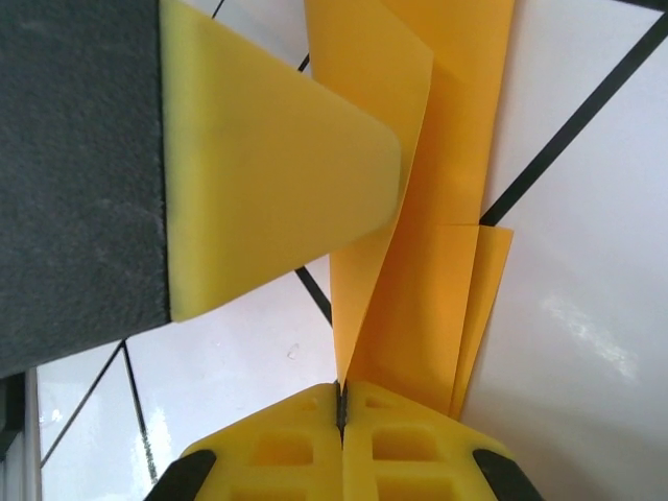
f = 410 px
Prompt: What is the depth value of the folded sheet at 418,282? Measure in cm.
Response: 9.7

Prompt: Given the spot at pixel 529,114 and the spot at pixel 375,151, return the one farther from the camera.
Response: spot at pixel 529,114

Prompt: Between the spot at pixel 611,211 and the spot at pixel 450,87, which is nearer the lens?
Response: spot at pixel 611,211

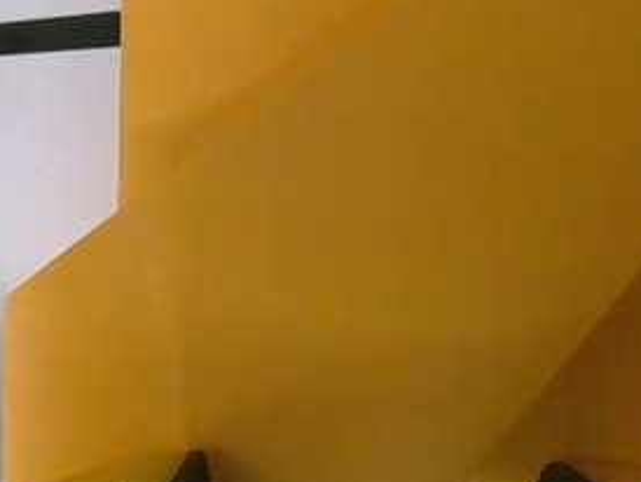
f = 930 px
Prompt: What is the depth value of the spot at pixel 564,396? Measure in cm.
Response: 8.3

